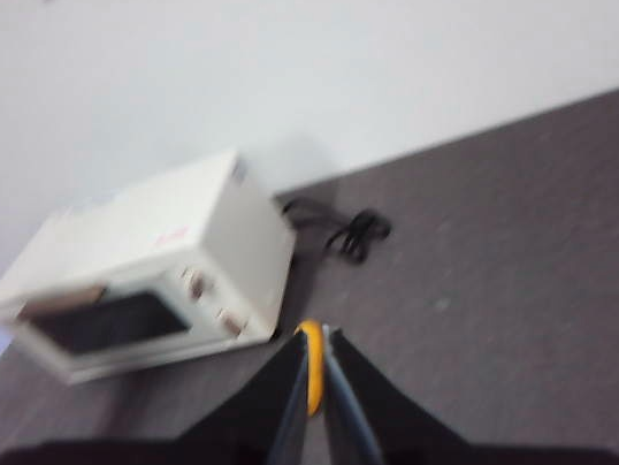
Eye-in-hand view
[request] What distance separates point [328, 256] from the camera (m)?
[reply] 0.784 meters
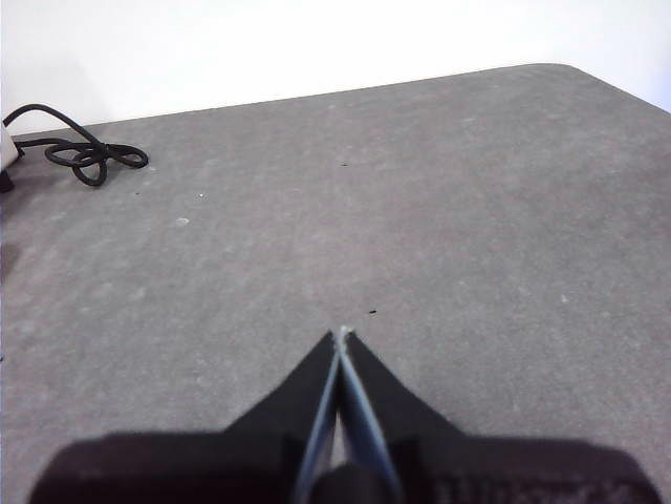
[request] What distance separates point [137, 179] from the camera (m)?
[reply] 0.546 meters
